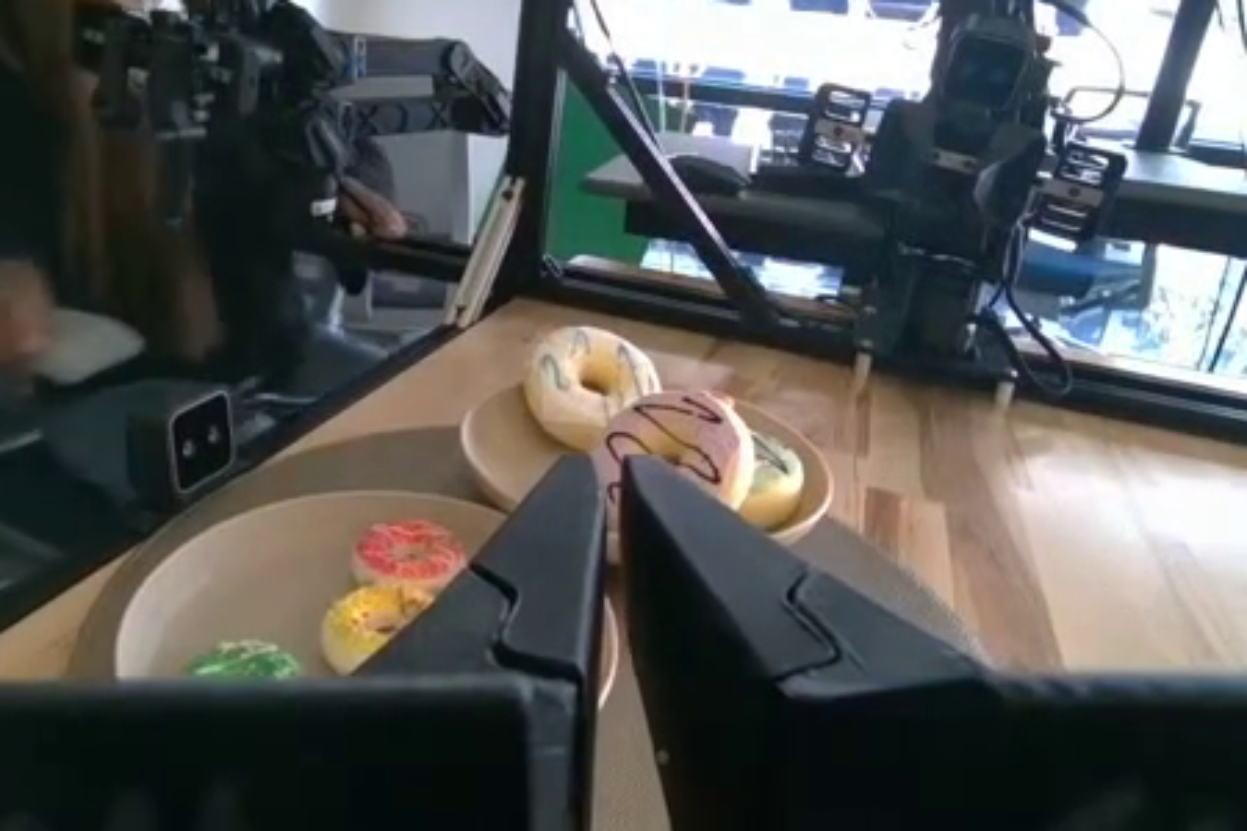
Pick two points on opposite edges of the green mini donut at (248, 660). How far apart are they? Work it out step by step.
Physical size: about 3.8 cm
Edges: (195, 660), (297, 660)
Size in pixels = 297 - 195 = 102 px
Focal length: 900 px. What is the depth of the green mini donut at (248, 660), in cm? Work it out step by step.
Distance from the camera = focal length * physical size / size in pixels = 900 * 3.8 / 102 = 33.5 cm
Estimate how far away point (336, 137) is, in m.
0.902
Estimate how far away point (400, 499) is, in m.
0.434
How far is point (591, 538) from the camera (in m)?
0.080
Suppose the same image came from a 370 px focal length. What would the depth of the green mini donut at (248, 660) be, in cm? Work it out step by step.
Distance from the camera = focal length * physical size / size in pixels = 370 * 3.8 / 102 = 13.8 cm
